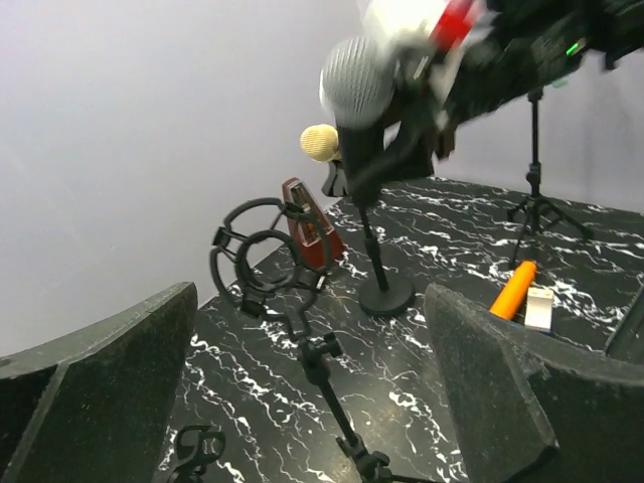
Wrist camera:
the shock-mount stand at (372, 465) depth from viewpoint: 40 centimetres
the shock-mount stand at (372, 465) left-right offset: right: 6 centimetres
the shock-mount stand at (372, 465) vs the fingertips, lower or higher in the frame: lower
